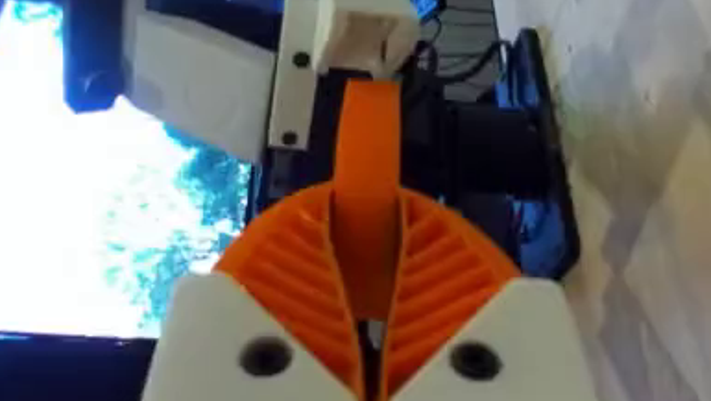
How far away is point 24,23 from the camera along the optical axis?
219.9cm

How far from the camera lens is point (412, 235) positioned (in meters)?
0.172

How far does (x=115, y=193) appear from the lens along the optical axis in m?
2.198

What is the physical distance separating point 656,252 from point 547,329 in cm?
23.4

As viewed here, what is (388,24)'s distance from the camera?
0.268 meters

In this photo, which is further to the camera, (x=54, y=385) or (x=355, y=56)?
(x=54, y=385)

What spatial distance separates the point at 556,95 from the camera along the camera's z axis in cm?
45.7

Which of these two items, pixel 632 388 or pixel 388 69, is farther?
pixel 632 388

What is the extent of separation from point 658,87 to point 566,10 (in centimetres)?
13.0

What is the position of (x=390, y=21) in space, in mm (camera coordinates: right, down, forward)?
(14, -72, 266)

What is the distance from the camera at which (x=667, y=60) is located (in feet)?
1.102

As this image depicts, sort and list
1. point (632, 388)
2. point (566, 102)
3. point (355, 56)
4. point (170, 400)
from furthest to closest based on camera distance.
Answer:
1. point (566, 102)
2. point (632, 388)
3. point (355, 56)
4. point (170, 400)

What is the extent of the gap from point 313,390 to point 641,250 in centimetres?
28.0

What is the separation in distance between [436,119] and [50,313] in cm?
193.2

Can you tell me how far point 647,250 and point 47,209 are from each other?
2.089m

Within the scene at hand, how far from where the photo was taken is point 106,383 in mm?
1322

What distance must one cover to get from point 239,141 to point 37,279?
1939mm

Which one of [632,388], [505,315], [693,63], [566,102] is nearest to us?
[505,315]

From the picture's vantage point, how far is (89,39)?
358mm

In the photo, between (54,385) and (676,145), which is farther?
(54,385)

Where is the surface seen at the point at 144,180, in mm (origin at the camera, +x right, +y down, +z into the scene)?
(-702, -68, 2242)

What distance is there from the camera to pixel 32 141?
213.3cm

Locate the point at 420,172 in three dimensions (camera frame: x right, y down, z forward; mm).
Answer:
(40, -17, 416)
